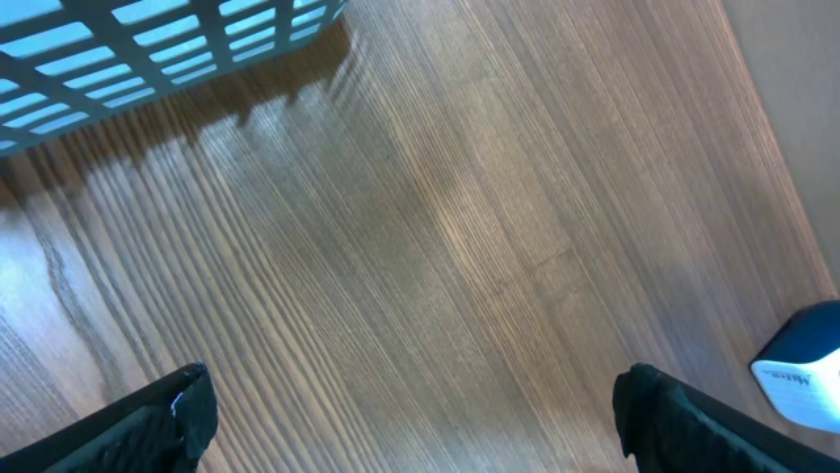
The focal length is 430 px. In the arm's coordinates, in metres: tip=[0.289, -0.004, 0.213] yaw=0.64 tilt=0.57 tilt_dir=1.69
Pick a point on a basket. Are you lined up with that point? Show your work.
Basket: pixel (95, 58)
Going straight down, the gripper lands at: (324, 293)
Error right in the picture ≈ -0.106 m
Error up in the picture ≈ 0.111 m
Picture right, in the arm's axes = (cos(yaw), sin(yaw)) = (cos(0.64), sin(0.64)) = (0.802, 0.597)
Picture up, in the arm's axes = (-sin(yaw), cos(yaw)) = (-0.597, 0.802)
Move = error right · picture right + error up · picture up = -0.106 · (0.802, 0.597) + 0.111 · (-0.597, 0.802) = (-0.151, 0.026) m
New position = tip + move = (0.289, -0.004) + (-0.151, 0.026) = (0.138, 0.022) m
Length of the move = √((-0.151)² + 0.026²) = 0.153 m
Lined up (within 0.02 m)? 0.153 ≥ 0.02, so no
